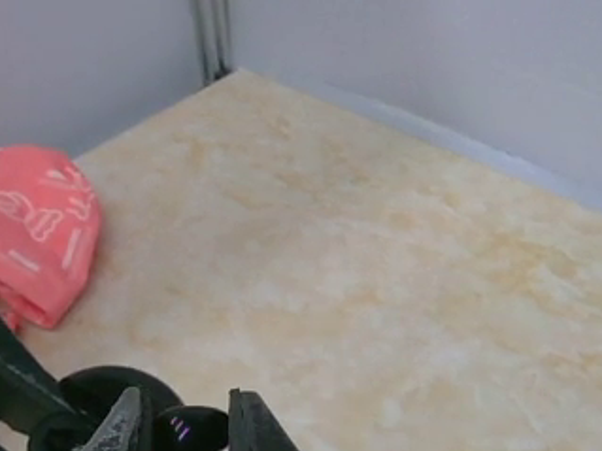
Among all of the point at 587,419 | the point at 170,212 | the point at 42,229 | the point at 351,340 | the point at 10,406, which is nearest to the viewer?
the point at 10,406

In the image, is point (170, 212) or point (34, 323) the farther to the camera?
point (170, 212)

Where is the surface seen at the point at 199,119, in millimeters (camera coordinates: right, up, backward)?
(-115, 117, -834)

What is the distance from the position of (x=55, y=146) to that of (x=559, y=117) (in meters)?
0.527

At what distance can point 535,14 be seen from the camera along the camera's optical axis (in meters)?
0.650

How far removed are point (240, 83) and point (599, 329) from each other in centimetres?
50.4

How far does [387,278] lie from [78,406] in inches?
16.70

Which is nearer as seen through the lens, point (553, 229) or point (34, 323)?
point (34, 323)

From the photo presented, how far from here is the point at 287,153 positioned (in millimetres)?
769

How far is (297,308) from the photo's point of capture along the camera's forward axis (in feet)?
1.948

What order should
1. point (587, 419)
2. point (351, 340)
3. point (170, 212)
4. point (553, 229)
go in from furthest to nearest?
point (170, 212)
point (553, 229)
point (351, 340)
point (587, 419)

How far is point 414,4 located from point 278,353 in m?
0.370

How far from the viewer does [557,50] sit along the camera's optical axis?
0.652m

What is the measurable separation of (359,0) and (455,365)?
15.96 inches

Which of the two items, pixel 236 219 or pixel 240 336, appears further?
pixel 236 219

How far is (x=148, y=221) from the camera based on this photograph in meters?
0.692

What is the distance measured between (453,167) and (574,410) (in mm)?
295

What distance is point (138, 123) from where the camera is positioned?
83.6 centimetres

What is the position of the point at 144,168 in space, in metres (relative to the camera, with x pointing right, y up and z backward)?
(-0.162, 0.058, -0.762)

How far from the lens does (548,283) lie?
23.80 inches

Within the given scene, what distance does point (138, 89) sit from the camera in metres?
0.899

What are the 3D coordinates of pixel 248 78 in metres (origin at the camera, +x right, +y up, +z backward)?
(-0.065, 0.174, -0.904)

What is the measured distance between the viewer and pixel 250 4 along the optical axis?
89.7cm
